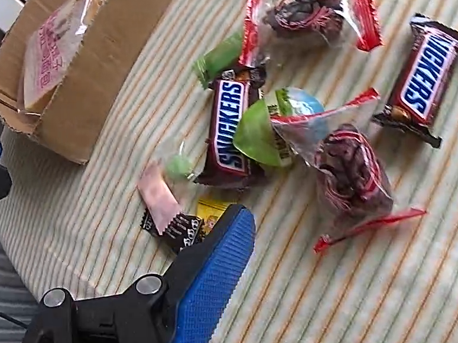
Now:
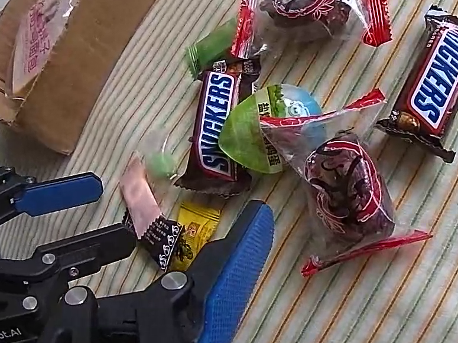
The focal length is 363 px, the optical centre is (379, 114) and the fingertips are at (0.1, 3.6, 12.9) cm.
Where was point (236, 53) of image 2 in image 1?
[244, 62]
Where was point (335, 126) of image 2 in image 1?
[337, 121]
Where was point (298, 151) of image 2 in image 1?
[306, 144]
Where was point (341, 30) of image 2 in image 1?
[337, 38]
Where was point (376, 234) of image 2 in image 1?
[378, 210]
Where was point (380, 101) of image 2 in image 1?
[374, 98]
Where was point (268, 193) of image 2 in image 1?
[279, 184]
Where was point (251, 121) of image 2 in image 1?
[262, 121]
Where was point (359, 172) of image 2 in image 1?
[360, 158]
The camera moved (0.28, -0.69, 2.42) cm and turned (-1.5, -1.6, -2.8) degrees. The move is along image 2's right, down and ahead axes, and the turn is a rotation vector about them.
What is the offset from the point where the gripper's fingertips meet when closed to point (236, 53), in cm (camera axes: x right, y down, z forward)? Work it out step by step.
Match in image 1: (244, 62)
Lens distortion: significant, but it mostly cancels in the depth
With the camera's turn undone = (244, 62) rotated by (1.5, 1.6, 2.8) degrees = (258, 47)
Shift in x = 258 - 236 = 22 px
Pixels from centre = 258 - 379 = -121 px
Depth = (focal length * move right - pixels from centre * move ahead) / shift = (363 * 0.28 - (-121) * 2.42) / 22 = (101.64 - (-292.82)) / 22 = 394.46 / 22 = 17.9 cm
Right of the camera ~ -7.6 cm
Down from the camera ~ -3.2 cm
Offset = (right, down, depth) - fingertips = (-7.6, -3.2, 17.9) - (0.1, 3.6, 12.9) = (-7.7, -6.8, 5.0) cm
Between the fingers? no
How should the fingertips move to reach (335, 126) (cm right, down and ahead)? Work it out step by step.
Match in image 1: (337, 121)
Lens distortion: small
With the camera's turn undone = (337, 121) rotated by (1.5, 1.6, 2.8) degrees = (347, 110)
Shift in y = 110 - 126 = -16 px
Pixels from centre = 110 - 114 = -4 px
Depth = (focal length * move down - pixels from centre * move ahead) / shift = (363 * (-0.69) - (-4) * 2.42) / (-16) = (-250.47 - (-9.68)) / (-16) = -240.79 / (-16) = 15.0 cm
Right of the camera = (x - centre x) * depth / focal length = (335 - 379) * 15.0 / 363 = -1.8 cm
Down from the camera = (y - centre y) * depth / focal length = (126 - 114) * 15.0 / 363 = 0.5 cm
Offset = (right, down, depth) - fingertips = (-1.8, 0.5, 15.0) - (0.1, 3.6, 12.9) = (-1.9, -3.1, 2.1) cm
Between the fingers? no
